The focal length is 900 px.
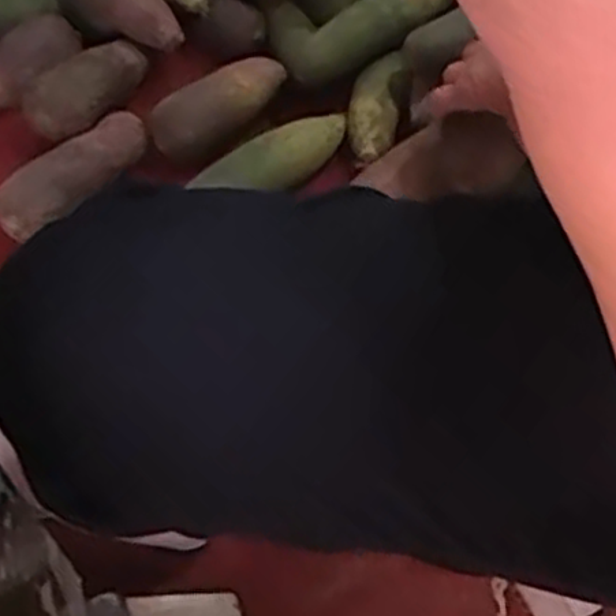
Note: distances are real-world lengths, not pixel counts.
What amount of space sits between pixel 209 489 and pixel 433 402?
9.6 centimetres

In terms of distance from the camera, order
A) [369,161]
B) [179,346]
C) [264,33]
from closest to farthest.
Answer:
[179,346]
[369,161]
[264,33]

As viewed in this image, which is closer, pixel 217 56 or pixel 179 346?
pixel 179 346

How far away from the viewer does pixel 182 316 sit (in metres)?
0.337

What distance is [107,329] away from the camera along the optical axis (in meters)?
0.329

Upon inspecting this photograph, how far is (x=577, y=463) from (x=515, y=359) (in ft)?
0.162

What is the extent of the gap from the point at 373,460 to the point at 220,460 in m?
0.062

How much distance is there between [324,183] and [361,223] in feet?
1.728

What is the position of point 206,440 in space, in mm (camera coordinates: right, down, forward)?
(-39, 51, 346)

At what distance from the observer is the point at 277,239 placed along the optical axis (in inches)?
13.53

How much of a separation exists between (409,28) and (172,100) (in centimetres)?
25.0

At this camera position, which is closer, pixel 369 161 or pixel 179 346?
pixel 179 346

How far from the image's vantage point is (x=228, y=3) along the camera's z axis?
0.957 metres

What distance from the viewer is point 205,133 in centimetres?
88.5

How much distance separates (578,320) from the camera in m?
0.369

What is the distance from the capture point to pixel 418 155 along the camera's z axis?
818 millimetres

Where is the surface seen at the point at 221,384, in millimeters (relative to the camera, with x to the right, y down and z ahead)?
(-33, 29, 346)

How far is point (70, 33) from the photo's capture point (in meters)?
0.956

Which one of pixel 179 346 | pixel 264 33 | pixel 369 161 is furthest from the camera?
pixel 264 33

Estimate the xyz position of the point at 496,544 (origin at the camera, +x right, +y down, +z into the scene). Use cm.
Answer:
(7.7, 9.6, 36.9)

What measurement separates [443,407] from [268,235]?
0.101m

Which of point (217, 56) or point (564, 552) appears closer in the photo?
point (564, 552)

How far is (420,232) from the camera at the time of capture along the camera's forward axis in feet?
1.182
